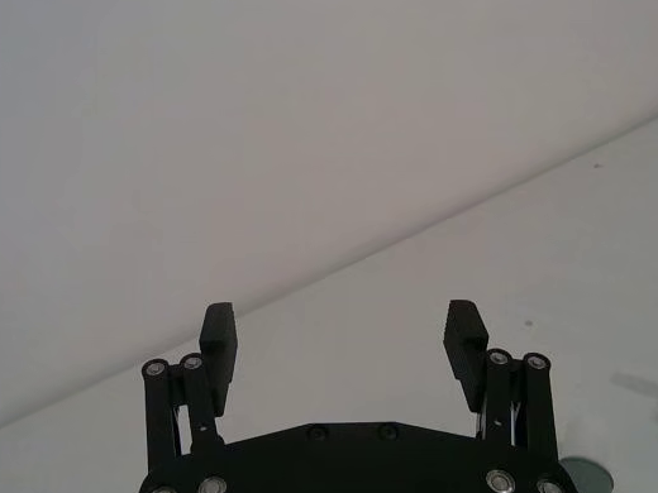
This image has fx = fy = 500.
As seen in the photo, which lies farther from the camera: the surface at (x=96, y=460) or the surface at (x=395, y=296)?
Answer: I think the surface at (x=395, y=296).
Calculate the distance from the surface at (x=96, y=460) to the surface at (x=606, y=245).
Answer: Best guess: 38.0 cm.
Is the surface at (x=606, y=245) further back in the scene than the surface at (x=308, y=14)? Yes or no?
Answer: Yes.
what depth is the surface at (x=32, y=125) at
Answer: Somewhere near 26.1 cm.
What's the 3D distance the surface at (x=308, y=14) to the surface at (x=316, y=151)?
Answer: Looks like 9.2 cm.
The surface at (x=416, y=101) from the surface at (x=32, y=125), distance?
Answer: Straight line: 27.9 cm.
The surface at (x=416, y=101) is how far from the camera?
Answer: The camera is 41.1 cm from the surface at (x=416, y=101).
